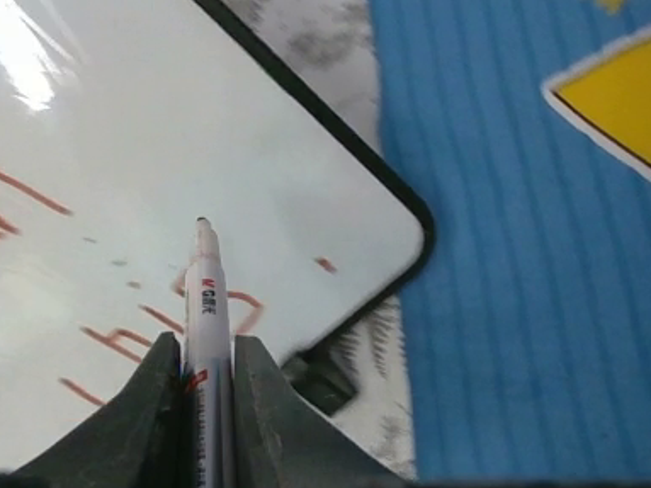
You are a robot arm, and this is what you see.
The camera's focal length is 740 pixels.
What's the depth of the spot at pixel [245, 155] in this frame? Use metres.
It's 0.246 m away.
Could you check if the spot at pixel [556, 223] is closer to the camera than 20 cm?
no
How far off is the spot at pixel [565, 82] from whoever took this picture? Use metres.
It's roughly 0.290 m from the lens.
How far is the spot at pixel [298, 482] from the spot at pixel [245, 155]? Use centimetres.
Just about 18.0 cm.
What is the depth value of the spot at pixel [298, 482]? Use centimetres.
7.6 cm.
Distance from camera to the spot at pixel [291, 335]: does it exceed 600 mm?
no
